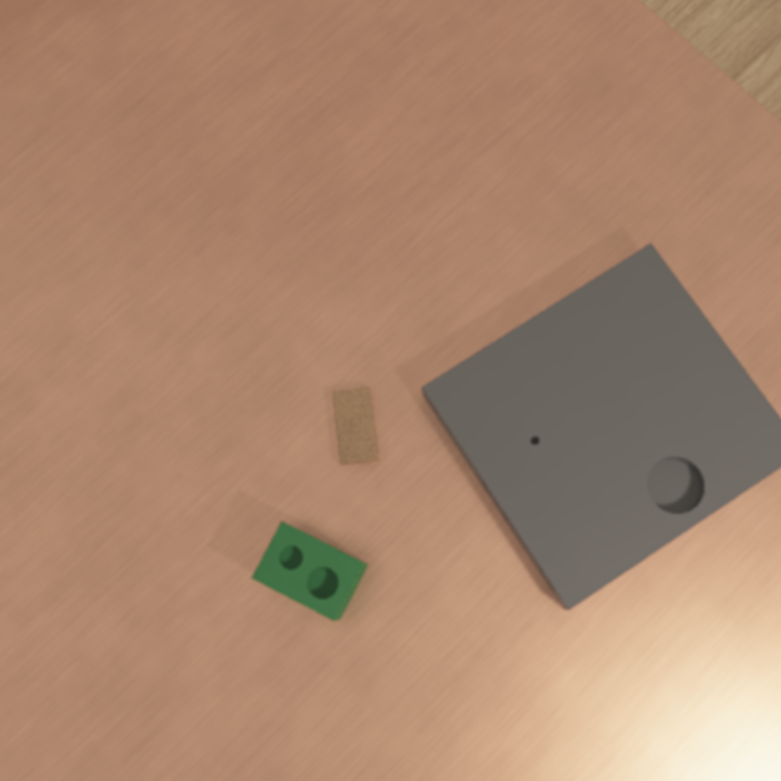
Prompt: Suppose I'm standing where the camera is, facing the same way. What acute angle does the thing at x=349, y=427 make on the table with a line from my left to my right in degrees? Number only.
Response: 83

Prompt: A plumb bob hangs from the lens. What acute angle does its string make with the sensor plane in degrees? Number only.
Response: 76

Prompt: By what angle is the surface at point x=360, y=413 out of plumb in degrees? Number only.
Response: 90

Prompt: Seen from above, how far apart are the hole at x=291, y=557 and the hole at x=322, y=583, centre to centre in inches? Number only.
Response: 1

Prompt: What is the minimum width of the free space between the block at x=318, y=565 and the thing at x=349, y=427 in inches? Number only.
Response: 2

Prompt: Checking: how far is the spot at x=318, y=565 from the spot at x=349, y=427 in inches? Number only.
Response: 4

